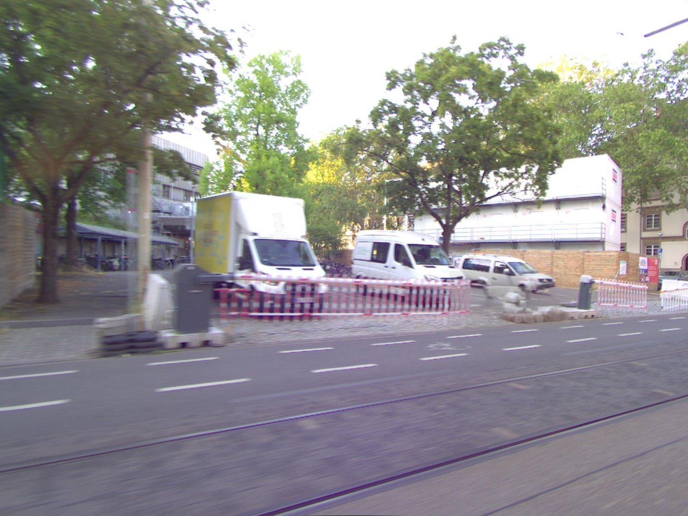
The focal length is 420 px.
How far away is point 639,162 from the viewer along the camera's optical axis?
110 feet

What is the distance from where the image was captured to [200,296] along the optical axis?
7.72 meters

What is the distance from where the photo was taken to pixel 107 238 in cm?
3241

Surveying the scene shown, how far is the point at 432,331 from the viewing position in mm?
8657

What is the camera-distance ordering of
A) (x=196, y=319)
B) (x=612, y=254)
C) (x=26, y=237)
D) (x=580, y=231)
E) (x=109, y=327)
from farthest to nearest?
(x=580, y=231) > (x=612, y=254) > (x=26, y=237) > (x=196, y=319) > (x=109, y=327)

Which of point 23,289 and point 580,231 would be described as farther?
point 580,231

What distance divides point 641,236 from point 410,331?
158 ft

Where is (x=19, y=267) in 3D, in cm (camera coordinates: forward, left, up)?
(1257, 942, -26)

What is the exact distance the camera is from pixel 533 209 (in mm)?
31081

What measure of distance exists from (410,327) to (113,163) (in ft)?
61.5

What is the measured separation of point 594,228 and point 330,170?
149 ft

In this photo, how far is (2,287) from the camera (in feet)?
34.7

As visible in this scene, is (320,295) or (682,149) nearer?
(320,295)

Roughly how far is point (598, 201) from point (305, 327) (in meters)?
26.8

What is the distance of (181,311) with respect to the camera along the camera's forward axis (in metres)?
7.56

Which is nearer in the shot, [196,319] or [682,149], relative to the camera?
[196,319]

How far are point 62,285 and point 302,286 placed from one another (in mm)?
9136

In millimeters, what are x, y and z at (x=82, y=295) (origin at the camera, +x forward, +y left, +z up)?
(12126, 7368, -1024)

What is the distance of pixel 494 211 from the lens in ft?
108

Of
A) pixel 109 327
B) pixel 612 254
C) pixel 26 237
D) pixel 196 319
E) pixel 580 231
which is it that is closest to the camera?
pixel 109 327

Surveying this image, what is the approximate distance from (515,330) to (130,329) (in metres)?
7.53

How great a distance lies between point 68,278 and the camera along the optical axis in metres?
16.5

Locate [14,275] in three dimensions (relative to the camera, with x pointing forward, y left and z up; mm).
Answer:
(11936, 9094, -461)
